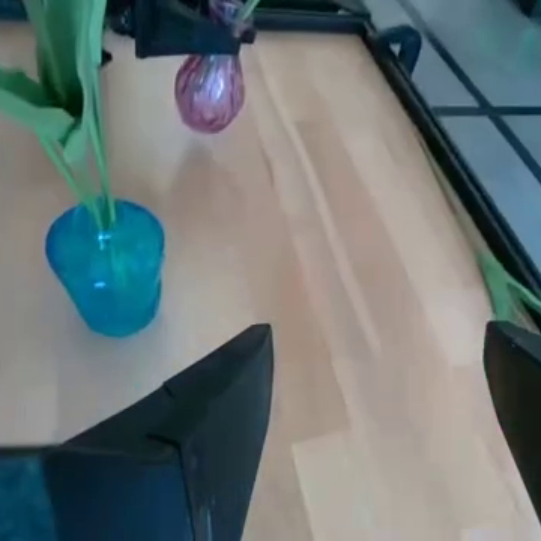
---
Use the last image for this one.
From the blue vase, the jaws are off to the right as seen in the photo.
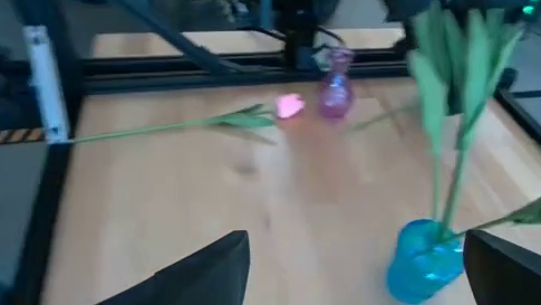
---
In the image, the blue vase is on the right.
